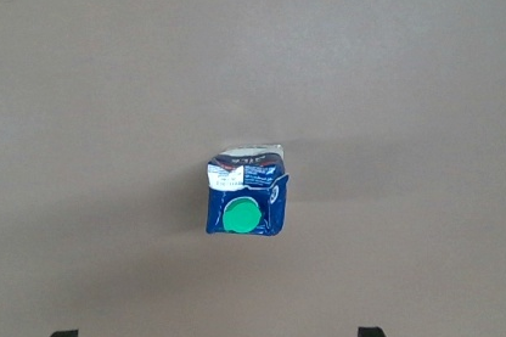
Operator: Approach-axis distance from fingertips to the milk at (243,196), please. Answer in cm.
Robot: 26.2 cm
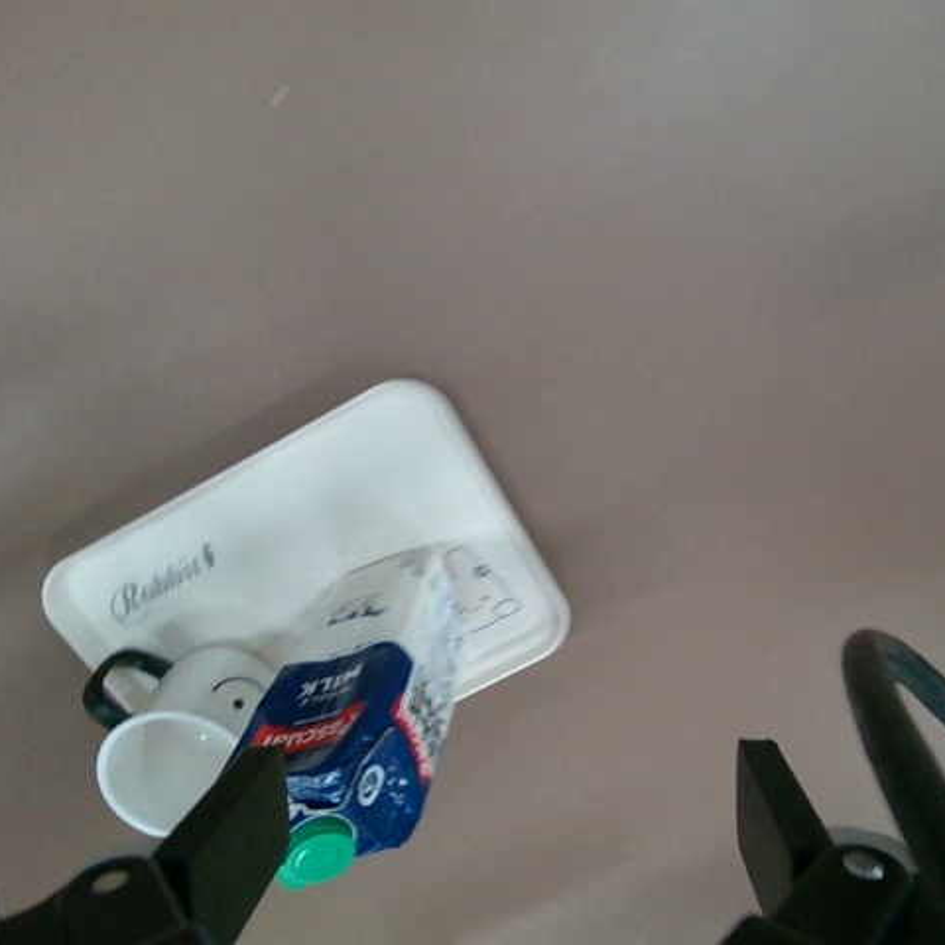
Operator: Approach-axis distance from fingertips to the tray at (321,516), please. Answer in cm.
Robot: 33.9 cm
